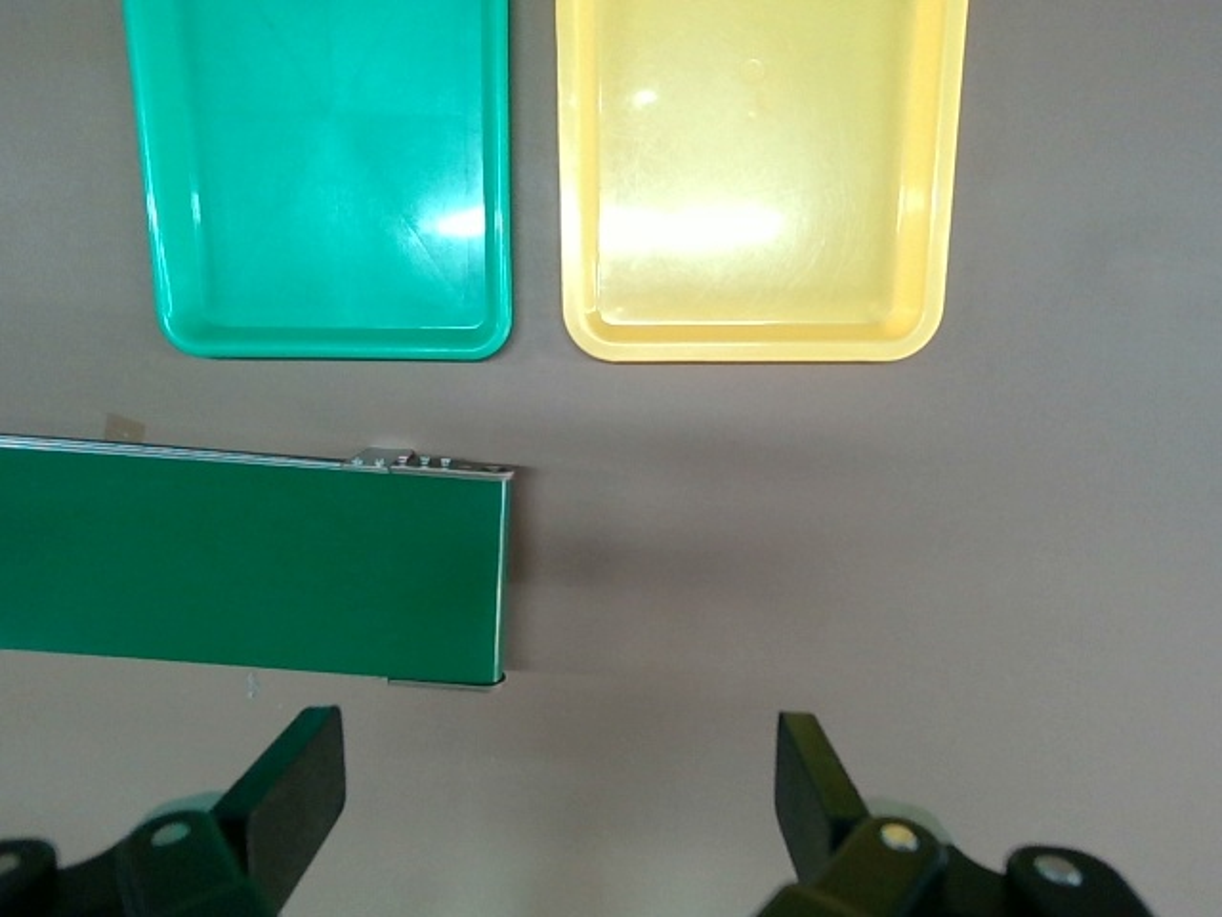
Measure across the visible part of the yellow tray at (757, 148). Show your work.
True span ≈ 26.5 cm
Edge pixels: (562, 180), (951, 180)
Span in pixels = 951 - 562 = 389 px
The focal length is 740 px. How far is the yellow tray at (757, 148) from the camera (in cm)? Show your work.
Depth = focal length · true span / span in pixels = 740 · 26.5 / 389 = 50.4 cm
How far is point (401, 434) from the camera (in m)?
0.559
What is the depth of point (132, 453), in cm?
49.8
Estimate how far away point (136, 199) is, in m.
0.527
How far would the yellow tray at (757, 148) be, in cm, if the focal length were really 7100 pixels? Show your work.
Depth = focal length · true span / span in pixels = 7100 · 26.5 / 389 = 483.7 cm
